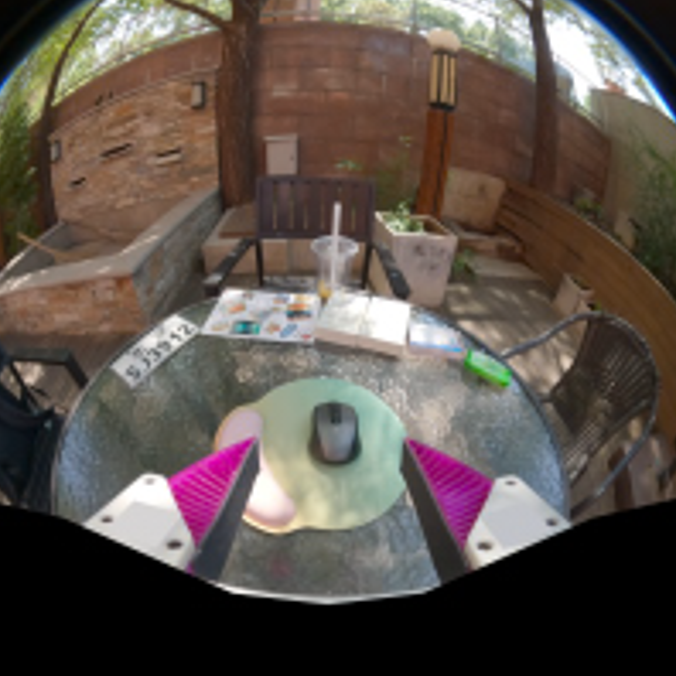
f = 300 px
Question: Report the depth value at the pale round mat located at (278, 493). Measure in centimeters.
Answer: 29.3 centimeters

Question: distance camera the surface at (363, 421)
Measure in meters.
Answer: 0.394 meters

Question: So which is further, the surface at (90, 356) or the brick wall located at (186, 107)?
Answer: the brick wall located at (186, 107)

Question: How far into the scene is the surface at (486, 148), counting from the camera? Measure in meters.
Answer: 2.711 meters

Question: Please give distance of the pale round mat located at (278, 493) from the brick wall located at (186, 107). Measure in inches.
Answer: 133.1 inches

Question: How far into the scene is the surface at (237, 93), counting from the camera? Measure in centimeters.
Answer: 200.3 centimeters

